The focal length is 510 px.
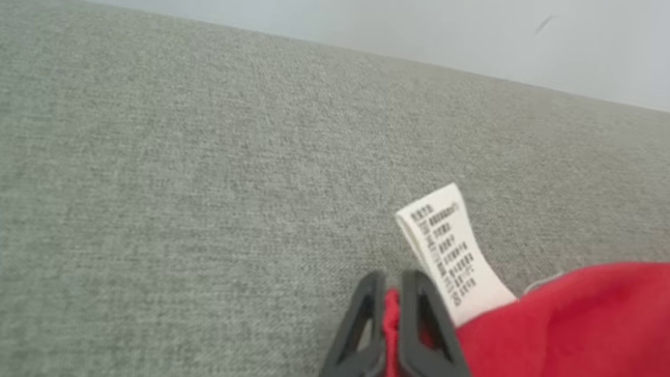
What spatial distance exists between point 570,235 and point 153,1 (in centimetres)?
33.8

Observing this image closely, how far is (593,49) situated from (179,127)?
0.45 m

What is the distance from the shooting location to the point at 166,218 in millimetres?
127

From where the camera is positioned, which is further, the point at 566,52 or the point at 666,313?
the point at 566,52

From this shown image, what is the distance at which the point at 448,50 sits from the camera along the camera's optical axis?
0.45 metres

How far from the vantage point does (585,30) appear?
1.525 ft

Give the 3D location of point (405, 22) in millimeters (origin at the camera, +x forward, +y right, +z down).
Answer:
(431, 58, -136)

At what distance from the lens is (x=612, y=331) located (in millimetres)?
122

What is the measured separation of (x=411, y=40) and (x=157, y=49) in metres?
0.28

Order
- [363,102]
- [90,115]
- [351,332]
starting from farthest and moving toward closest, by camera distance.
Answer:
[363,102] → [90,115] → [351,332]

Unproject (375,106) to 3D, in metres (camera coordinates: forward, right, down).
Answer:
(0.213, 0.016, -0.033)

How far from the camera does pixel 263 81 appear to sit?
8.08 inches

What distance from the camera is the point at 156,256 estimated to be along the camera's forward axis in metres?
0.12

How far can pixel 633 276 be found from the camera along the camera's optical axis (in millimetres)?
136

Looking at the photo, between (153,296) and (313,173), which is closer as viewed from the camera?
(153,296)

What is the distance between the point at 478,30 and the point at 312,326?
398 mm

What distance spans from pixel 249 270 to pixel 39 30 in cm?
14.2

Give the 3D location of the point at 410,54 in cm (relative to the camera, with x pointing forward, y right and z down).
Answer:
(44.8, 6.5, -11.5)

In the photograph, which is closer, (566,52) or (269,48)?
(269,48)

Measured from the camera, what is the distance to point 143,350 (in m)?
0.10

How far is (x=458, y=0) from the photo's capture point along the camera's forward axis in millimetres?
428

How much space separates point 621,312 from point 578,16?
0.40 m

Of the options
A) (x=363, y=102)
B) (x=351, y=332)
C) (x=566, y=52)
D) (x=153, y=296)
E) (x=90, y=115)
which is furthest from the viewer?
(x=566, y=52)
